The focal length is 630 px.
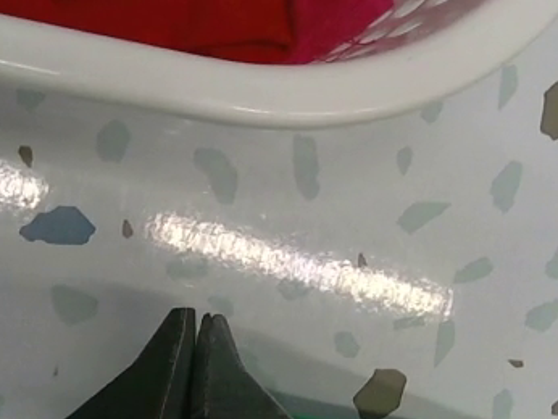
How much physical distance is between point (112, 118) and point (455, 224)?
112 mm

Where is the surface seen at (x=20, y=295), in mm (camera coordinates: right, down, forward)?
(-71, 24, 168)

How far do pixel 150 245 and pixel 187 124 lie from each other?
0.120ft

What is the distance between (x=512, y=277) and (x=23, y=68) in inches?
6.79

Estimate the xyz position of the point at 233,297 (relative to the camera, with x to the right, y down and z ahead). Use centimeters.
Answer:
(-1.4, 2.6, 18.5)

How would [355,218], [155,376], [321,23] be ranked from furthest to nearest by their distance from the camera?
[355,218], [321,23], [155,376]

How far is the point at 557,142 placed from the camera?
0.715 ft

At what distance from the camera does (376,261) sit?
0.198 metres

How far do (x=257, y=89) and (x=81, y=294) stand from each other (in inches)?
3.94

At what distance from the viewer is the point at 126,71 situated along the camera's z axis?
93 mm

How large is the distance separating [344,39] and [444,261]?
0.090 m

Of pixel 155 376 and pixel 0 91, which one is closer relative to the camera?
pixel 155 376

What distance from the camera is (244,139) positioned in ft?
0.613

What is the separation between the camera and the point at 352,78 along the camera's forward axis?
10.3cm

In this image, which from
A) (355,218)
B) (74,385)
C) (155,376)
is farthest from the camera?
(355,218)

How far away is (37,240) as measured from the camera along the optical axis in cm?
17.0

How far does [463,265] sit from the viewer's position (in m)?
0.207

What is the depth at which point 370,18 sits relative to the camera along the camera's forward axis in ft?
0.472

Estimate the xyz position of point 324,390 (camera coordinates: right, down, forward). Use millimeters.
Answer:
(14, 55, 192)

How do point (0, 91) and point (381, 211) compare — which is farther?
point (381, 211)

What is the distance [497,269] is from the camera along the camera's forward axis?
0.210 metres

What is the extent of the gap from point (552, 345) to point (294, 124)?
6.16 inches

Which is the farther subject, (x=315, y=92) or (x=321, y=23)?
(x=321, y=23)
